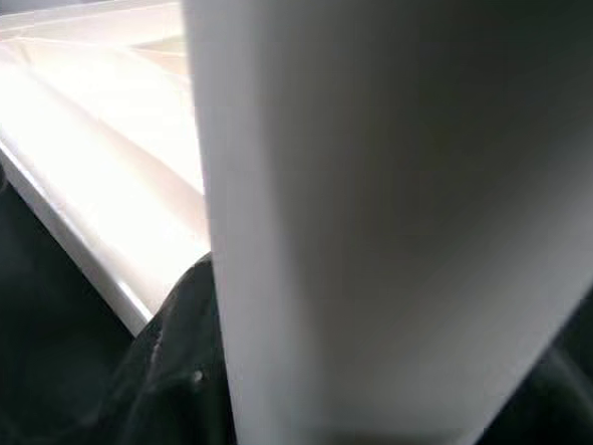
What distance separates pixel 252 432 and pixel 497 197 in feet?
0.159

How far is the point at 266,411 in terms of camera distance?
0.060 metres

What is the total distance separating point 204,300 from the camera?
0.211ft

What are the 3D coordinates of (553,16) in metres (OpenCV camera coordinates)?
(0.023, -0.018, 0.036)

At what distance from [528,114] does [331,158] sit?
0.063 feet

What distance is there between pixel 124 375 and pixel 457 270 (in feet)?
0.150

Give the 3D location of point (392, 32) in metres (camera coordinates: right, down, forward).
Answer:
(0.009, -0.018, 0.038)

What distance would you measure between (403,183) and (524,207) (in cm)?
1.3

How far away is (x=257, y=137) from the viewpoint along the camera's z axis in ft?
0.155

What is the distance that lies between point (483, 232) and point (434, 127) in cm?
1.3

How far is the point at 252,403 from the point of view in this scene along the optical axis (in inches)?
2.41

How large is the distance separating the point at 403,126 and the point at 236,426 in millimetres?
51

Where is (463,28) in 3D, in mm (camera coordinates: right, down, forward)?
(15, -18, 37)

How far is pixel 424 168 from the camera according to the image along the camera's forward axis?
0.040m

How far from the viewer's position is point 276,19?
43 mm

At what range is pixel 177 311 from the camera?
0.061 m

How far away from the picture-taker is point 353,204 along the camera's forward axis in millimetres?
43

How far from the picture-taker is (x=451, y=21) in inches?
1.46
